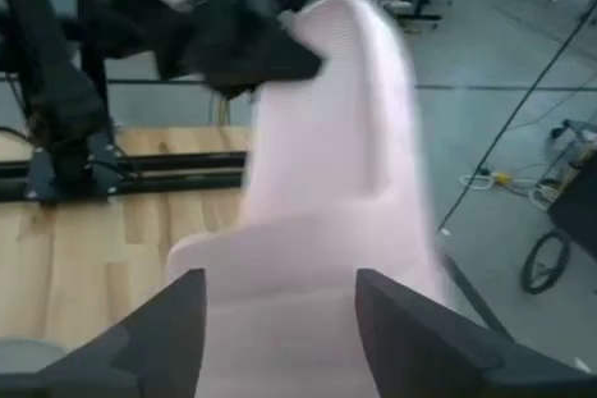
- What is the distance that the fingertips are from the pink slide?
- 2.9 cm
